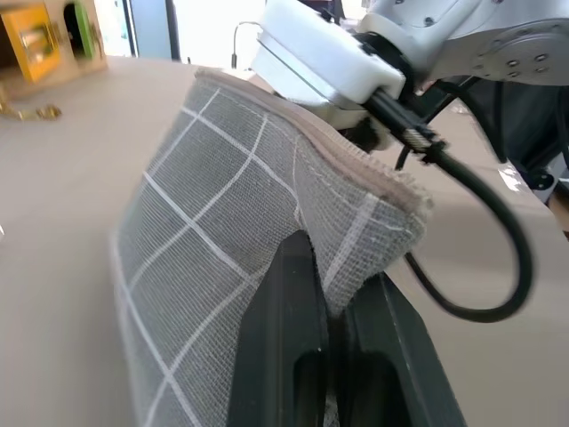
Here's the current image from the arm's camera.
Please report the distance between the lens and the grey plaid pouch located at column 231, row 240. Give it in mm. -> 115 mm
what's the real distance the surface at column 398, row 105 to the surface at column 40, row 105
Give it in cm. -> 46.4 cm
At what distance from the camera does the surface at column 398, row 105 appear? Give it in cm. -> 12.0 cm
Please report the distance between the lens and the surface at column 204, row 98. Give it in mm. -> 156 mm
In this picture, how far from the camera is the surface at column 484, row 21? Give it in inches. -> 6.8 in
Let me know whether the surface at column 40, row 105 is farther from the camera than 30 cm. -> yes
